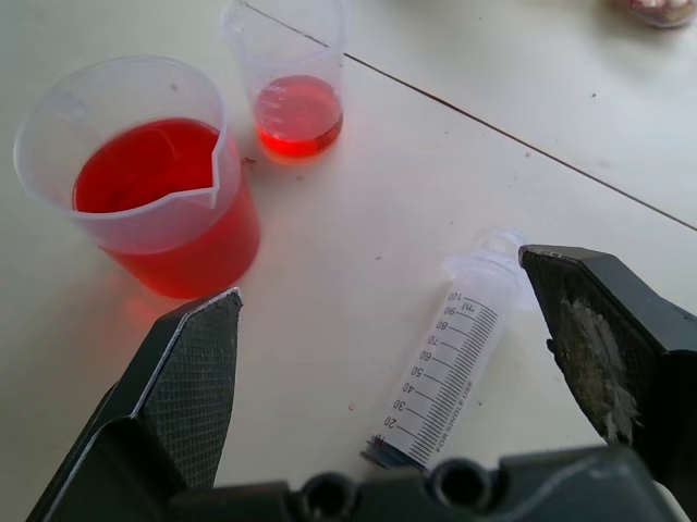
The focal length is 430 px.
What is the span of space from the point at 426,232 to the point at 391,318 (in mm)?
65

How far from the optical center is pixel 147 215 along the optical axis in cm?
17.5

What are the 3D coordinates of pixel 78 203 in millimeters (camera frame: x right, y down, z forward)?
(-128, -27, 207)

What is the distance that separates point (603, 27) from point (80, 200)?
42.2cm

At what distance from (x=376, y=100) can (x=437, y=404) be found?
222mm

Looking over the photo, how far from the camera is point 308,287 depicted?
10.09 inches

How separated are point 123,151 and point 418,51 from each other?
0.805ft

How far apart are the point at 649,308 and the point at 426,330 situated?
18.2 centimetres

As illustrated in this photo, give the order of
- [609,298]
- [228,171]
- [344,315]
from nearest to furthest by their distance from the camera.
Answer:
[609,298] < [228,171] < [344,315]

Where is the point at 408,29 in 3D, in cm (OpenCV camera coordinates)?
(5.6, -19.5, 36.0)

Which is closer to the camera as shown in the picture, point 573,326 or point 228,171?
point 573,326

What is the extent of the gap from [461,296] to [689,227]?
183 millimetres

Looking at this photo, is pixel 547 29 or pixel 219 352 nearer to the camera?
pixel 219 352

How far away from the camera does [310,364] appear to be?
0.236 meters

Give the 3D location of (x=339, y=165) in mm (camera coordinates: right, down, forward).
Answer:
(-2, -65, 297)

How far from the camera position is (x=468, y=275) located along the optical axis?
0.261m

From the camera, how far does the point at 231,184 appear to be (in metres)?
0.203

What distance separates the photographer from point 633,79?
1.136 feet

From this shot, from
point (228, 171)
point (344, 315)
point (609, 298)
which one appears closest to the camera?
point (609, 298)

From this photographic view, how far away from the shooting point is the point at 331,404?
0.227m

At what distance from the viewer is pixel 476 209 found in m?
0.288

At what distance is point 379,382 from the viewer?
23.0cm

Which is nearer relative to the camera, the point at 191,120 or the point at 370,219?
the point at 191,120
